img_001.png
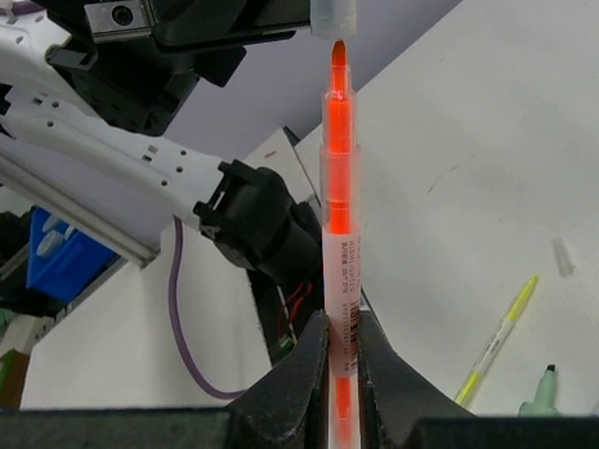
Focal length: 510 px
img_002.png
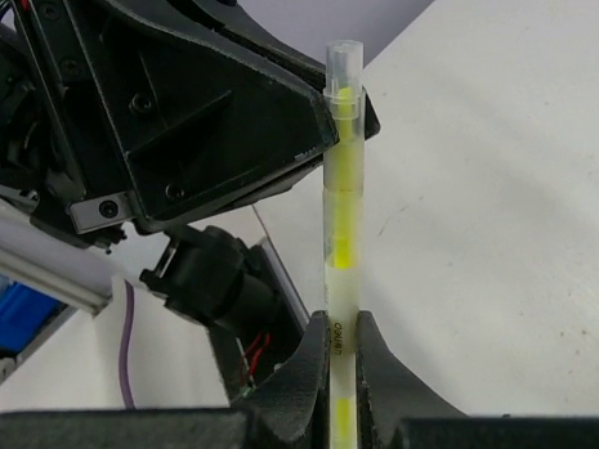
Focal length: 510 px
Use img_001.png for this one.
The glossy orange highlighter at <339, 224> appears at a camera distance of 5.0 inches.
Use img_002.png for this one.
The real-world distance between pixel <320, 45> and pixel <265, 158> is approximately 25.1 inches.
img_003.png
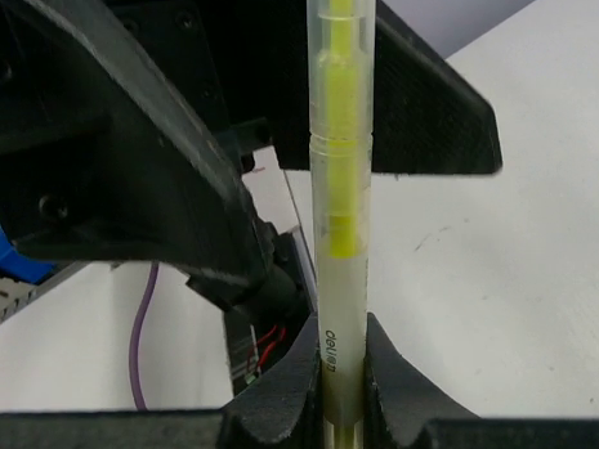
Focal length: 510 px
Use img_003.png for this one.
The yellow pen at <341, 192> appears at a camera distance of 3.1 inches.
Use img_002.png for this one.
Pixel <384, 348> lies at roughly 4.5 inches from the camera.
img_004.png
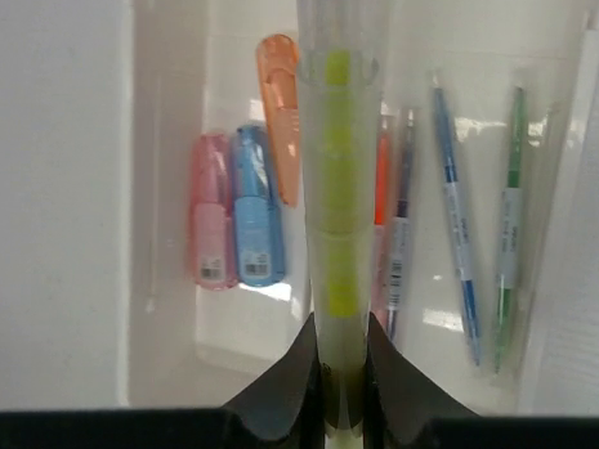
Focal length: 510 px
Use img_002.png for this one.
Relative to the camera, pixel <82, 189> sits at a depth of 6.8 inches.
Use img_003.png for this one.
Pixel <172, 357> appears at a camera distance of 24.2 inches.
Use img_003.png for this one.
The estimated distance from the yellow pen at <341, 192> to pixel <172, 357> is 22.9 inches.
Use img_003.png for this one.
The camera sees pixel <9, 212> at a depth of 4.8 inches.
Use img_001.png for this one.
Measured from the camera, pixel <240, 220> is 18.5 inches away.
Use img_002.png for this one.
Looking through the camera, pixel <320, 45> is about 28.6 inches away.
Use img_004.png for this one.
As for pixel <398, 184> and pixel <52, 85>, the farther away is pixel <52, 85>.
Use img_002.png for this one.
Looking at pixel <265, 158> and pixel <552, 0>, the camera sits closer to pixel <265, 158>.
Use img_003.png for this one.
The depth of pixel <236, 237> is 3.8 inches.
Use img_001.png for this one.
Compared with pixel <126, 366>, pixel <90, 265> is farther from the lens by 13.4 inches.
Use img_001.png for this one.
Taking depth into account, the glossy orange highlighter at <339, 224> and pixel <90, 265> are 39.9 inches apart.
